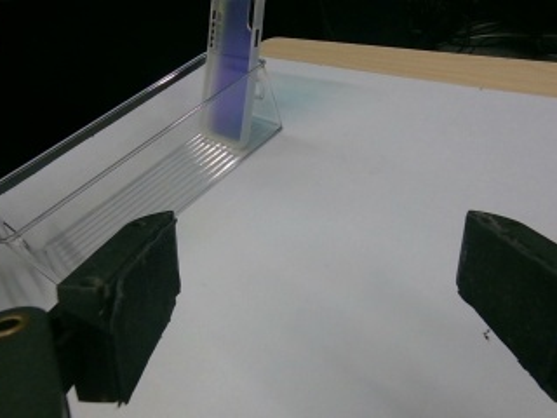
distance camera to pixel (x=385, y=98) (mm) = 380
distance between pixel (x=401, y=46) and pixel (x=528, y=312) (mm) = 1663
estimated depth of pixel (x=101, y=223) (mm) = 360
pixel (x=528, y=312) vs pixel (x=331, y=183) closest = pixel (x=528, y=312)
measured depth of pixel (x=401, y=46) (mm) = 1521
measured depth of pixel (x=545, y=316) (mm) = 68
